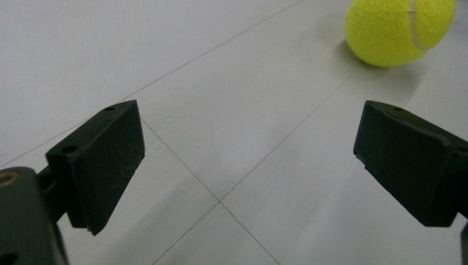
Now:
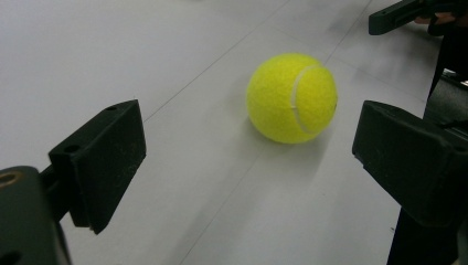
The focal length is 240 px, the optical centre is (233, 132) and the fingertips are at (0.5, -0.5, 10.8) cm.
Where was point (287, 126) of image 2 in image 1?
[397, 33]
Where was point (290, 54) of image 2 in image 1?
out of view
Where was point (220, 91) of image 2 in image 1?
[310, 20]
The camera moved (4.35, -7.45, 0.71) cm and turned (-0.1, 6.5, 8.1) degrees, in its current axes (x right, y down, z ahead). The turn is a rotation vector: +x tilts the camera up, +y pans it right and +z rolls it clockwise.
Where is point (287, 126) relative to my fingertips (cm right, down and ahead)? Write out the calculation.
In image 1: (397, 33)
Lens distortion: small
Corrected for the turn = (397, 33) rotated by (0.1, -6.5, -8.1) degrees = (346, 20)
Shift in y = 20 - 126 = -106 px
Pixels from centre = 20 - 132 = -112 px
Depth = (focal length × move down - pixels from centre × move ahead) / shift = (240 × (-7.45) - (-112) × 0.71) / (-106) = (-1788 - (-79.52)) / (-106) = -1708.48 / (-106) = 16.1 cm
Right of the camera = (x - centre x) × depth / focal length = (287 - 233) × 16.1 / 240 = 3.6 cm
Down from the camera = (y - centre y) × depth / focal length = (126 - 132) × 16.1 / 240 = -0.4 cm
Offset = (right, down, depth) - fingertips = (3.6, -0.4, 16.1) - (0.5, -0.5, 10.8) = (3.1, 0.1, 5.3) cm
Would the fingertips close on that exact spot? no
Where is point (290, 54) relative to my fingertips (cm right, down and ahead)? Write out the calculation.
In image 1: out of view, so can't triangulate
Depth ≈ 16.8 cm
Right of the camera = (x - centre x) × depth / focal length = (290 - 233) × 16.8 / 240 = 4.0 cm
Down from the camera = (y - centre y) × depth / focal length = (54 - 132) × 16.8 / 240 = -5.5 cm
Offset = (right, down, depth) - fingertips = (4.0, -5.5, 16.8) - (0.5, -0.5, 10.8) = (3.5, -5.0, 6.0) cm
Would the fingertips close on that exact spot? no
